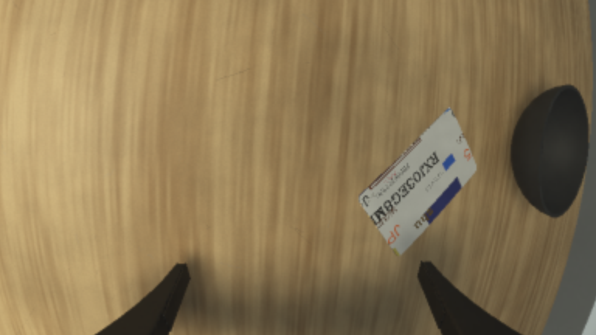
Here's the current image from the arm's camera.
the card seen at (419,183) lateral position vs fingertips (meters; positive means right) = 0.071
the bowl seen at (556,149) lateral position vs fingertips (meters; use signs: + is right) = 0.227
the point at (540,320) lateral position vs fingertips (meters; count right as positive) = 0.306
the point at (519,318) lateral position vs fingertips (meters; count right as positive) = 0.239
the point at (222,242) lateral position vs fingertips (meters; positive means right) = -0.039
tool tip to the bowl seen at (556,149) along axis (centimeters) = 10.9
